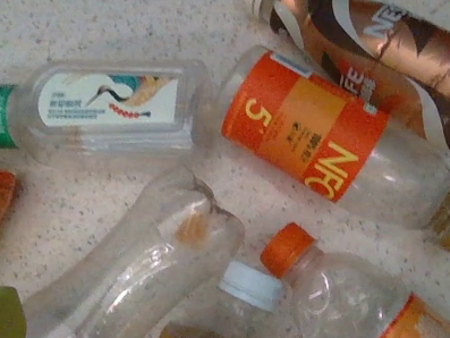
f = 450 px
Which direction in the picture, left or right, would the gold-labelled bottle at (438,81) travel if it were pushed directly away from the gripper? Right.
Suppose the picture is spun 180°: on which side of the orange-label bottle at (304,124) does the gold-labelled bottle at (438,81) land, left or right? Left.
